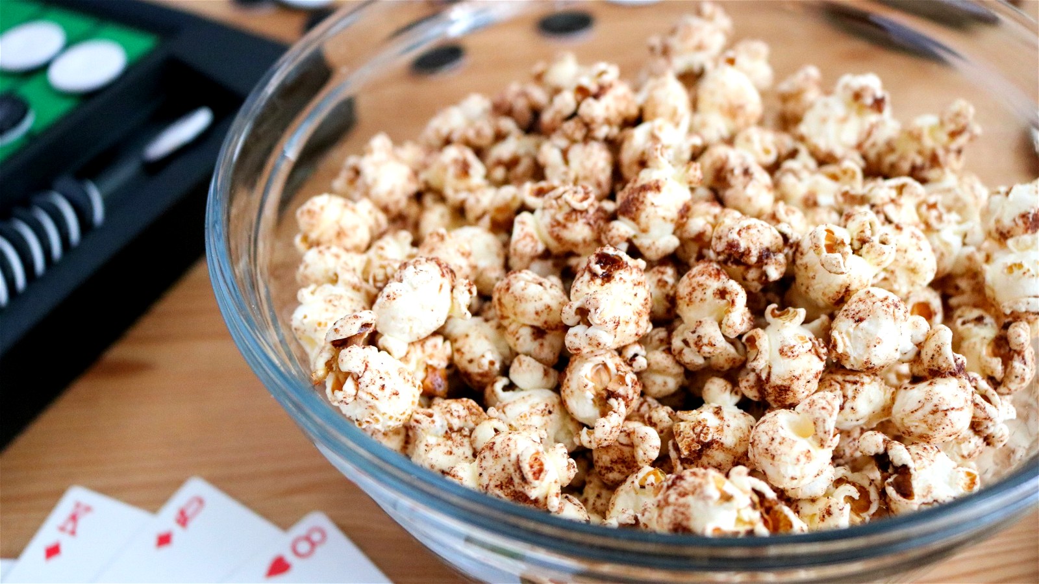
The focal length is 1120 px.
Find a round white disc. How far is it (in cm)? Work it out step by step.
Position in the image: (87, 67)
Endpoints: (48, 80), (126, 53)
Size in the image = sqrt((126 - 48)^2 + (80 - 53)^2) = 83 px
True size ≈ 3.0 cm
Distance = focal length * true size / size in the image = 1120 * 3.0 / 83 = 40.5 cm
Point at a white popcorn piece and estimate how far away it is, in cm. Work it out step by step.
Position in the image: (719, 506)
Endpoints: (652, 500), (802, 523)
Size in the image = sqrt((802 - 652)^2 + (523 - 500)^2) = 152 px
True size ≈ 3.0 cm
Distance = focal length * true size / size in the image = 1120 * 3.0 / 152 = 22.1 cm
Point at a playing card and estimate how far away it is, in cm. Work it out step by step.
Position in the image: (192, 539)
Endpoints: (97, 579), (259, 516)
Size in the image = sqrt((259 - 97)^2 + (579 - 516)^2) = 174 px
True size ≈ 4.9 cm
Distance = focal length * true size / size in the image = 1120 * 4.9 / 174 = 31.5 cm
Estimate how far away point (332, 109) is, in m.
0.369
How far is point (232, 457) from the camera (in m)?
0.339
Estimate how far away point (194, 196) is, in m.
0.371
